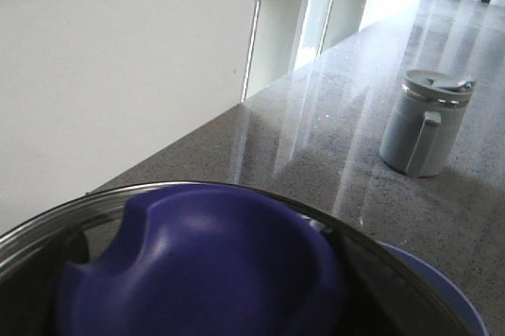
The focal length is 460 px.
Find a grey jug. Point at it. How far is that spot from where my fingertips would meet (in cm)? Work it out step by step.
Where the fingertips would meet: pixel (201, 260), depth ≈ 11.6 cm
Grey jug: pixel (430, 107), depth ≈ 59.0 cm
Forward = object depth - fingertip depth = 59.0 - 11.6 = 47.4 cm
Right of the fingertips ≈ 28.6 cm
Down from the fingertips ≈ -6.0 cm
Straight-line distance = √(forward² + right² + down²) = √(47.4² + 28.6² + (-6.0)²) = 55.7 cm
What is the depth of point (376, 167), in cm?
64.5
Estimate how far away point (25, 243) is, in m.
0.19
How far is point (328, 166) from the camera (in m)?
0.64
